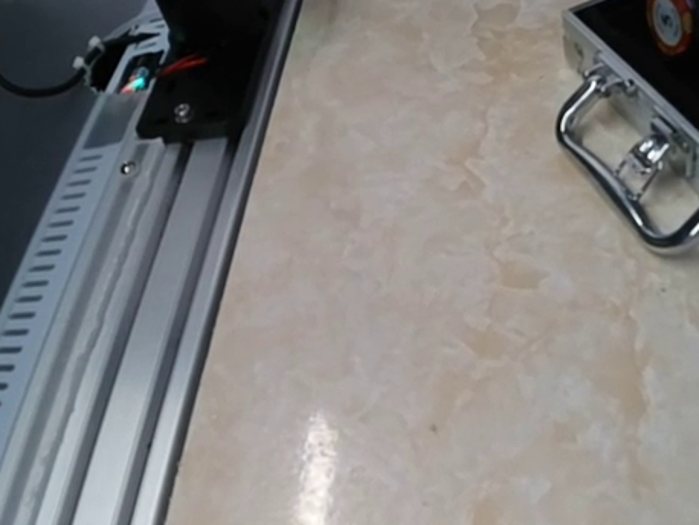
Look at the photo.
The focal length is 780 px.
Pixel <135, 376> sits 35.3 centimeters from the camera.
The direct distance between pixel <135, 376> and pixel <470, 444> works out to 16.0 centimeters.
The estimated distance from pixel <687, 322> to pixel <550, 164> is 11.0 centimeters.
